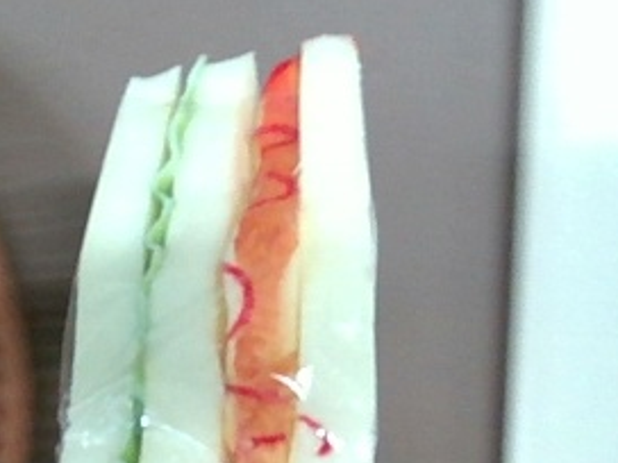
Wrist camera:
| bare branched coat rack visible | No |
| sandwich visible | Yes |
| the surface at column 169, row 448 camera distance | 12.5 cm |
